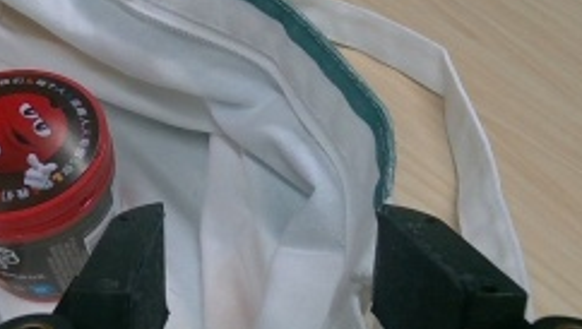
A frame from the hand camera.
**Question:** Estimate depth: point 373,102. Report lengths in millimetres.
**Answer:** It's roughly 167 millimetres from the lens.

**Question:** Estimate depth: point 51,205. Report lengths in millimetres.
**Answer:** The camera is 157 millimetres from point 51,205.

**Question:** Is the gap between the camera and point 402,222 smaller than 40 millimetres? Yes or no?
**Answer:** no

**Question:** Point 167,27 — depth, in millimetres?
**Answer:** I'd estimate 209 millimetres.

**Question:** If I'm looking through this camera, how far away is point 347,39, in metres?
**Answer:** 0.34 metres.

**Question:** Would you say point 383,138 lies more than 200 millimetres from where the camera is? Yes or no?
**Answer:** no

